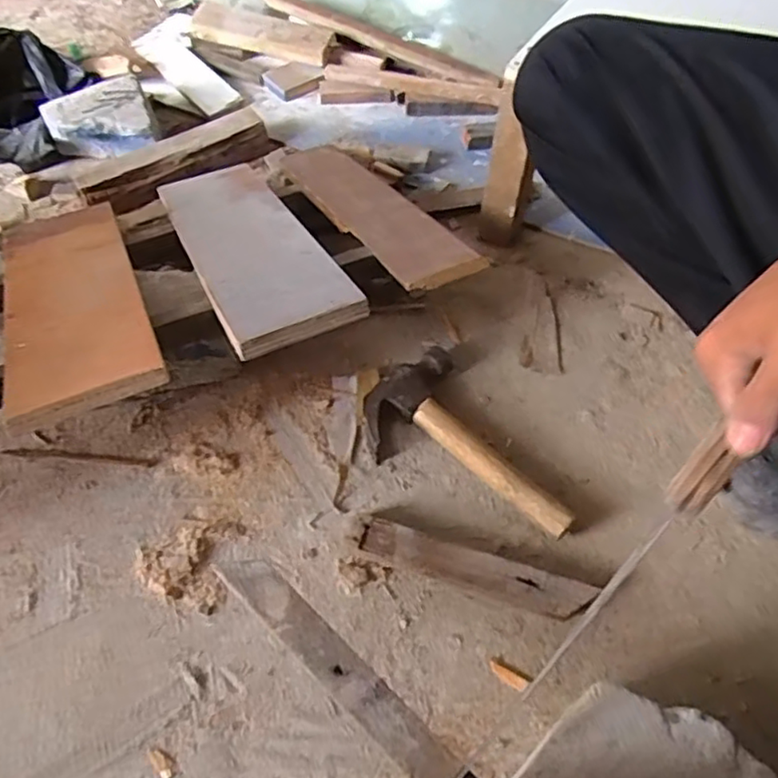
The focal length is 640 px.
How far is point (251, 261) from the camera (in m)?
0.623
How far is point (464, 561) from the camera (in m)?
0.514
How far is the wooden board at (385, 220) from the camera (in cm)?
67.8
